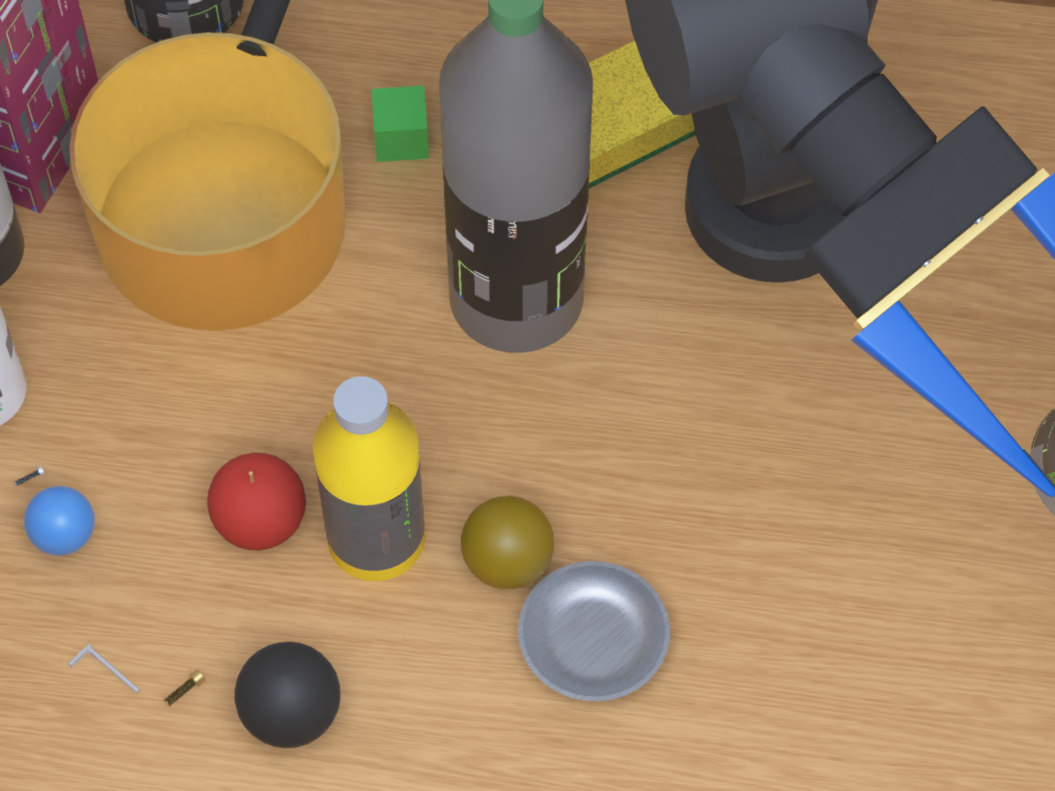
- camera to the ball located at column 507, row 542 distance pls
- 1.48 m.
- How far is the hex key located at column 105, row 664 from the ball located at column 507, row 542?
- 0.25 m.
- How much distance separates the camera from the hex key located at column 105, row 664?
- 1.49 m.
